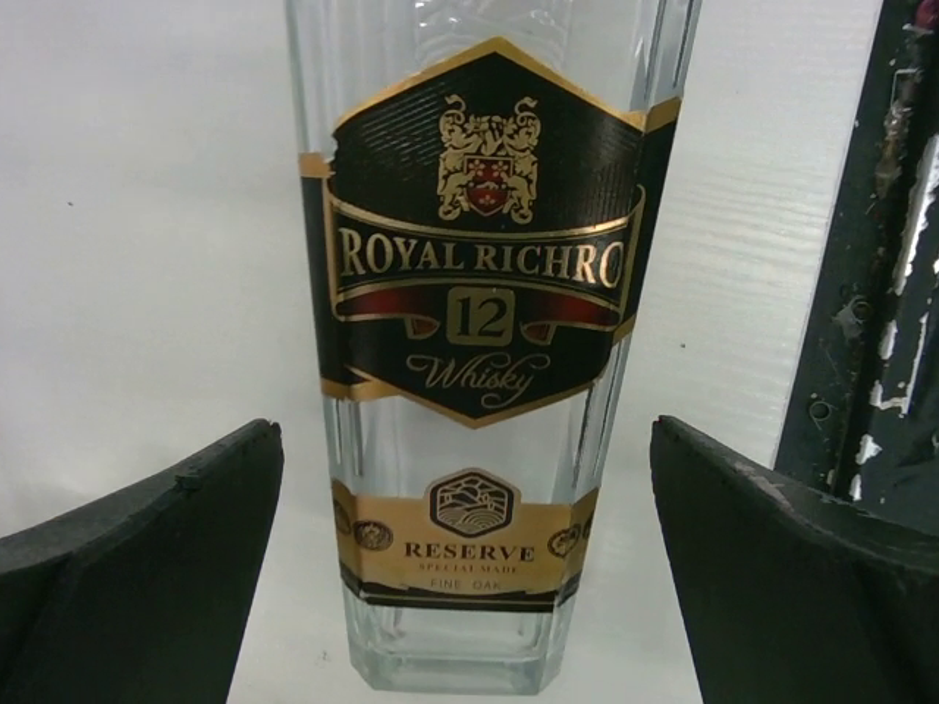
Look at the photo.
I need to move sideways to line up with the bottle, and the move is 0.4 cm to the right.
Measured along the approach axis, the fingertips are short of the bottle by 1.1 cm.
